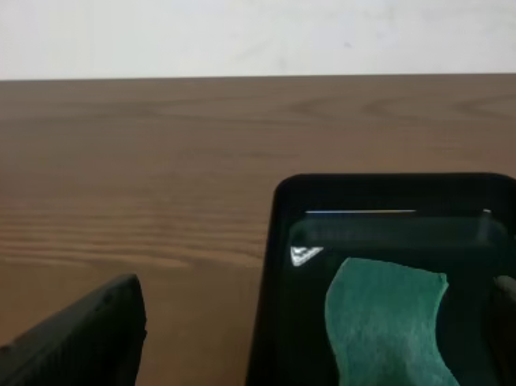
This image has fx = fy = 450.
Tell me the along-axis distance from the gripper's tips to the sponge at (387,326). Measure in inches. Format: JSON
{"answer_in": 4}
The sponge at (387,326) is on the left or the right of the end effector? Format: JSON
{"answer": "right"}
